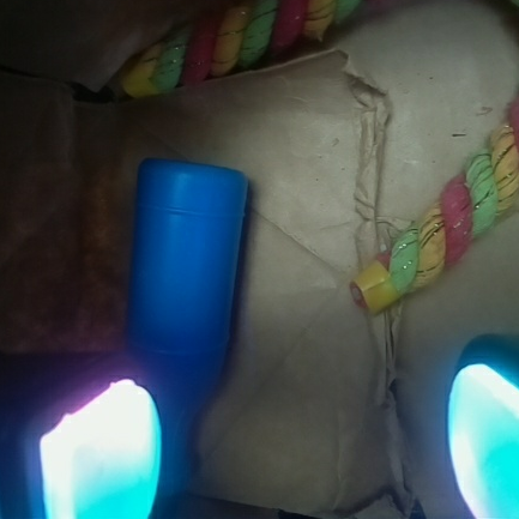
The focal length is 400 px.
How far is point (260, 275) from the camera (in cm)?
12.2
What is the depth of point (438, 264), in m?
0.109
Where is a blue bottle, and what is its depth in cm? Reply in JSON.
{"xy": [189, 204], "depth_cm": 9.6}
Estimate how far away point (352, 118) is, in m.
0.116
